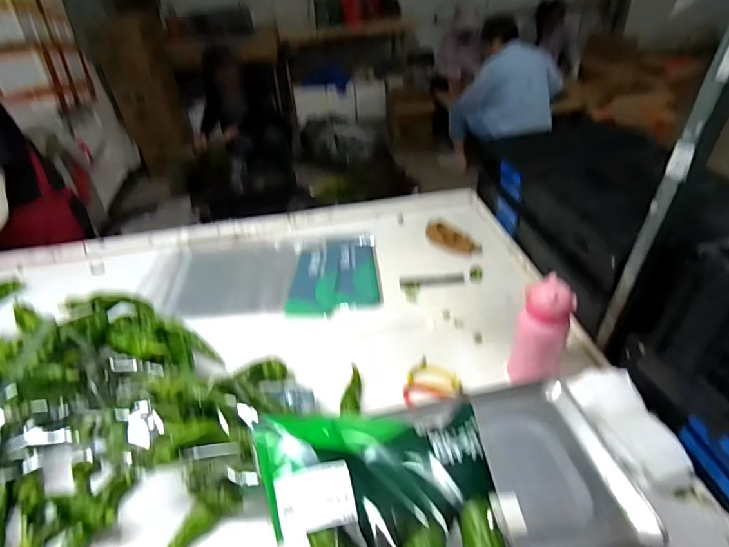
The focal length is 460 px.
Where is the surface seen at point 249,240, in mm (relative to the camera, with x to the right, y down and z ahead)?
(-294, -84, 1178)

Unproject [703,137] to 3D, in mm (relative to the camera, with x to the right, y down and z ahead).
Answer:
(420, -169, 572)

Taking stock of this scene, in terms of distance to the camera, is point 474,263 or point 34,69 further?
point 34,69

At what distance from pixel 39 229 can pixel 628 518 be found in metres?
1.347

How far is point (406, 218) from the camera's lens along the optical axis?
1211 millimetres

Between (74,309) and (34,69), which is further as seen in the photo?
(34,69)

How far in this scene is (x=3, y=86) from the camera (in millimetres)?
2037

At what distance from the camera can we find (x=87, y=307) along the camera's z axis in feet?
2.934

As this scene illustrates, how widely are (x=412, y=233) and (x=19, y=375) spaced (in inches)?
32.66

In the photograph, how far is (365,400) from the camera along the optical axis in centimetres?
77.4

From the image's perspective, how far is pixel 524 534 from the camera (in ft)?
1.665

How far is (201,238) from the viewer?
3.868ft

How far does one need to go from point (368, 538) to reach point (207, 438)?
37.1 cm

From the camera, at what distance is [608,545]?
49.7 centimetres

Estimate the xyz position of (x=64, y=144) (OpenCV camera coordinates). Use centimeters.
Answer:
(-133.5, -57.3, 203.8)

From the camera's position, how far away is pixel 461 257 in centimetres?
106.9

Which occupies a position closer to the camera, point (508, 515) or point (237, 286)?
point (508, 515)

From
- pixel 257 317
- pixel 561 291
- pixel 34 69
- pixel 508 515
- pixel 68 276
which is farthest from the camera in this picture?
pixel 34 69

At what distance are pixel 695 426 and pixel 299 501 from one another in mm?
576

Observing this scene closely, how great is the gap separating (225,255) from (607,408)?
0.871 meters

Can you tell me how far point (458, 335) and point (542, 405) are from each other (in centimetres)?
27.4

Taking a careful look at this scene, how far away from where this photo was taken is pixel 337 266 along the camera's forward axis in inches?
42.02

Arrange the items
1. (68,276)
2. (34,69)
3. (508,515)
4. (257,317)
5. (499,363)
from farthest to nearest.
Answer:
(34,69) → (68,276) → (257,317) → (499,363) → (508,515)
